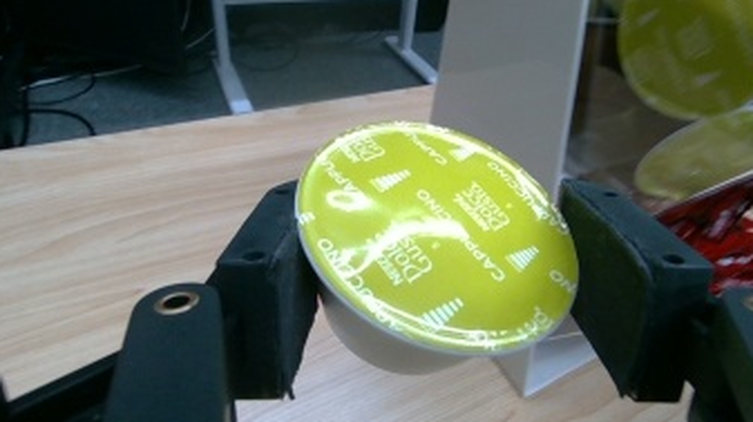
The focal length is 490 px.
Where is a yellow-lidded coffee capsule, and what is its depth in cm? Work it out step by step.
Position in the image: (436, 233)
Edge pixels: (308, 164), (566, 312)
Span in pixels = √((566 − 308)² + (312 − 164)²) = 297 px
Real span ≈ 4.7 cm
Depth = focal length × real span / span in pixels = 490 × 4.7 / 297 = 7.8 cm
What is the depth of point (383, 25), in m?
2.247
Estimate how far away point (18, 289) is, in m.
0.280
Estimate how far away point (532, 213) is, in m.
0.083
